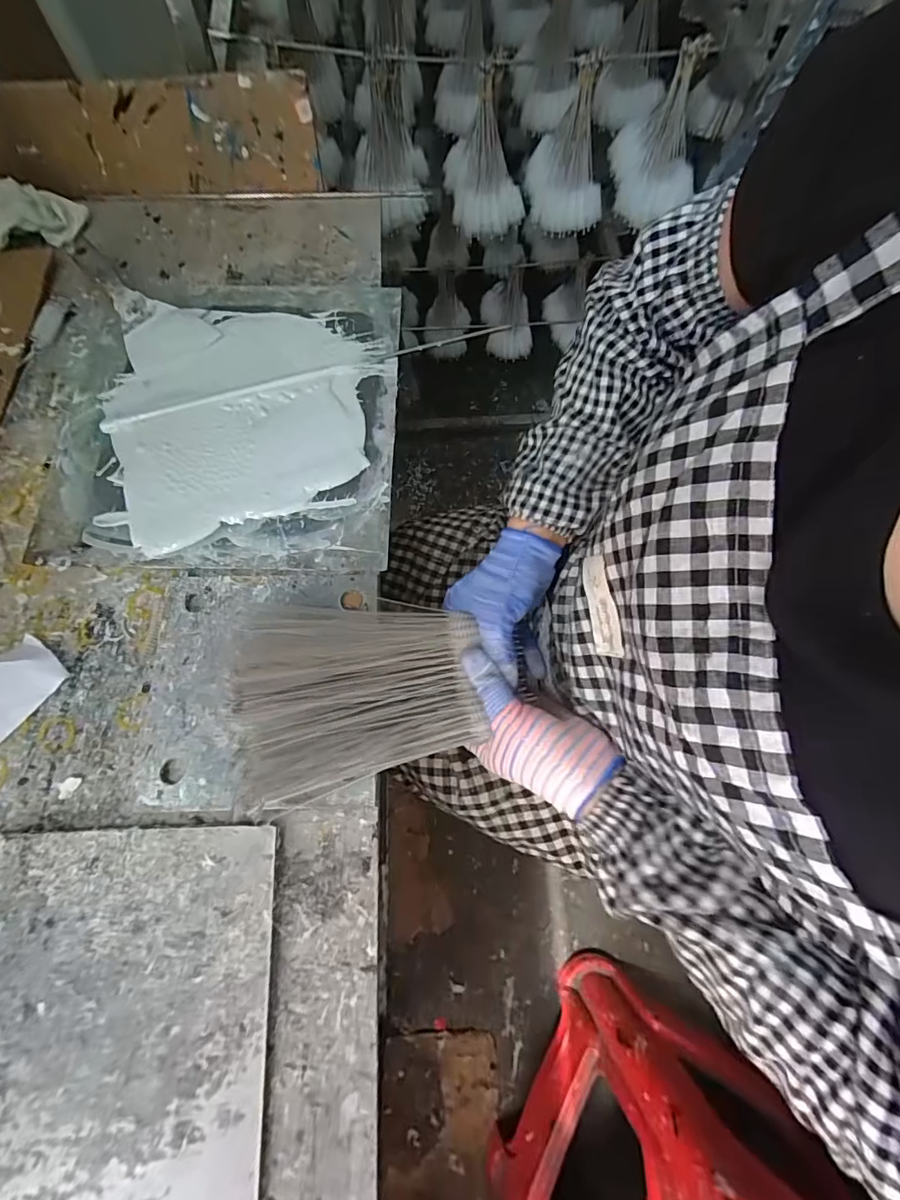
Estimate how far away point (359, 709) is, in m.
0.37
